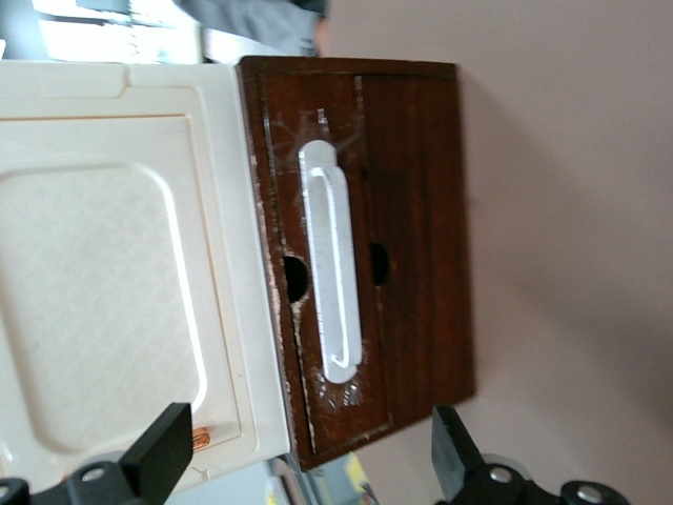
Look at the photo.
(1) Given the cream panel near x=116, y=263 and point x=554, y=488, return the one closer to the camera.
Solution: That would be the cream panel near x=116, y=263.
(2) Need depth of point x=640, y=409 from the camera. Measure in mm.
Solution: Depth: 296 mm.
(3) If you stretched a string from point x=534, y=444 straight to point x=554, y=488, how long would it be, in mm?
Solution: They're about 41 mm apart.
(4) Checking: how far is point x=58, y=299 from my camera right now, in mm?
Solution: Approximately 283 mm.
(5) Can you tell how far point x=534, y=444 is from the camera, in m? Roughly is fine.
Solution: Roughly 0.39 m.
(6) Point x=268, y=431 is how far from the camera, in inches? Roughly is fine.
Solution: About 14 in from the camera.
